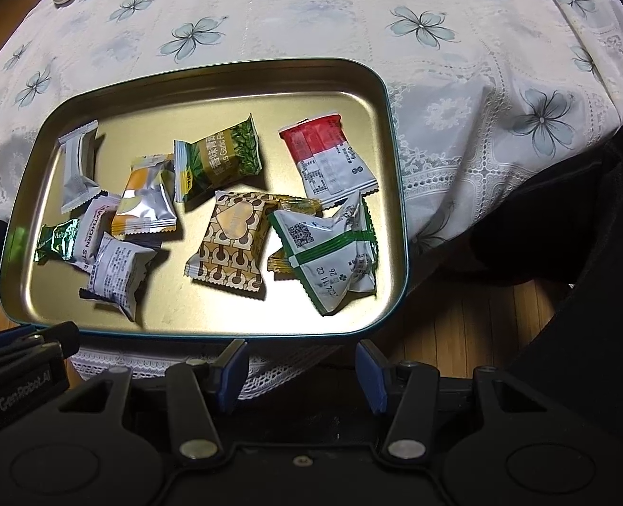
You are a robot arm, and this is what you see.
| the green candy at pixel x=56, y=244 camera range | 8.8 inches |
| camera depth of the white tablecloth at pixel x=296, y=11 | 12.8 inches |
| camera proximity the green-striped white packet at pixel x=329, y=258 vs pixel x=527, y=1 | The green-striped white packet at pixel x=329, y=258 |
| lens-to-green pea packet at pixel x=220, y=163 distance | 8.9 inches |
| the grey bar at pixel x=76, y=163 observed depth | 9.3 inches |
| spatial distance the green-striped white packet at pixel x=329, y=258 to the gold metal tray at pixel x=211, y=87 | 7.4 inches |
